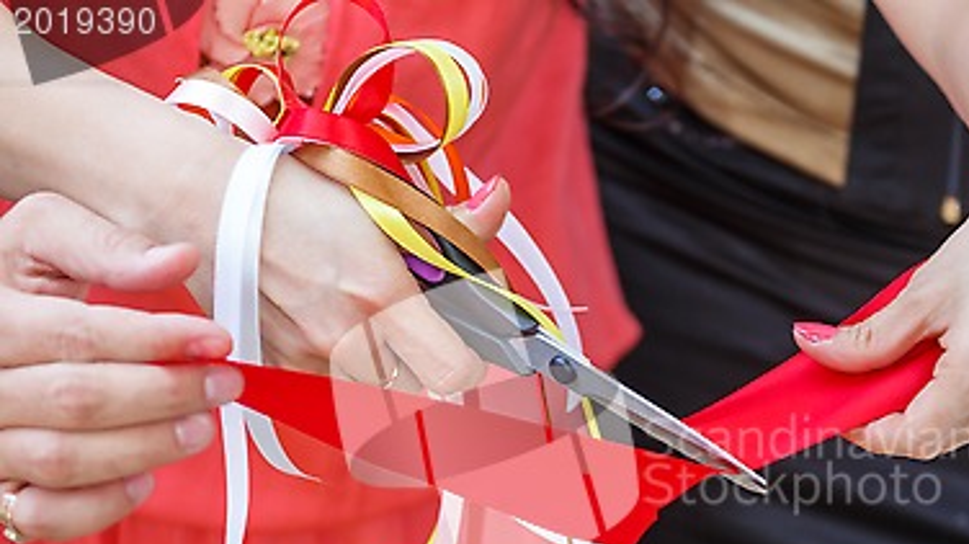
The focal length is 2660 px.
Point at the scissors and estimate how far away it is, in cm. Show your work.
Position in the image: (560, 362)
Endpoints: (408, 264), (764, 493)
Span in the image = √((764 - 408)² + (493 - 264)²) = 423 px
True span ≈ 14.5 cm
Distance = focal length × true span / span in the image = 2660 × 14.5 / 423 = 91.2 cm
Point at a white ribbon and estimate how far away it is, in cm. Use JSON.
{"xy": [243, 346], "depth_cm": 90.1}
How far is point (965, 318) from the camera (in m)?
0.97
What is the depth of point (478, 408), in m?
0.92
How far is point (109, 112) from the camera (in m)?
0.91
